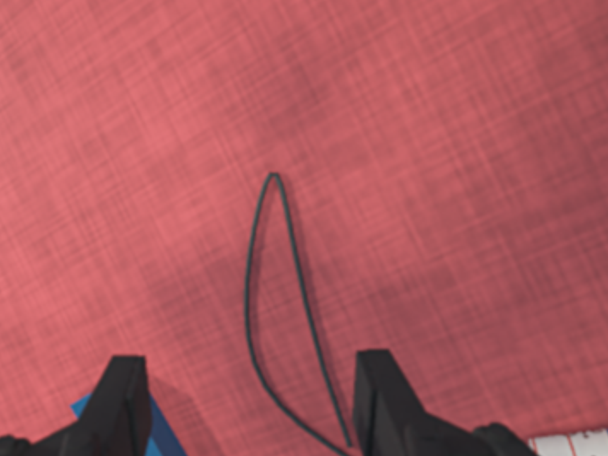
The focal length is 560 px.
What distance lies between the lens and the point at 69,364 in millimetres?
376

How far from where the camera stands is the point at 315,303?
0.33m

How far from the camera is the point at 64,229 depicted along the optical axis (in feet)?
1.21

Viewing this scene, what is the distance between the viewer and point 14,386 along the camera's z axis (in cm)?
39.0

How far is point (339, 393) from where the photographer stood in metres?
0.33

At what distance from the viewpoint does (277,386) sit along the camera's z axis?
1.115ft

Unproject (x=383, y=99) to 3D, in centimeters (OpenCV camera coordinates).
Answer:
(4.1, -6.8, 31.1)

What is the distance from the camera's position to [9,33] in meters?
0.36

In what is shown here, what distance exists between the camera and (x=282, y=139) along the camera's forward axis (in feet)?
1.07

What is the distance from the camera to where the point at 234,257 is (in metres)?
0.34
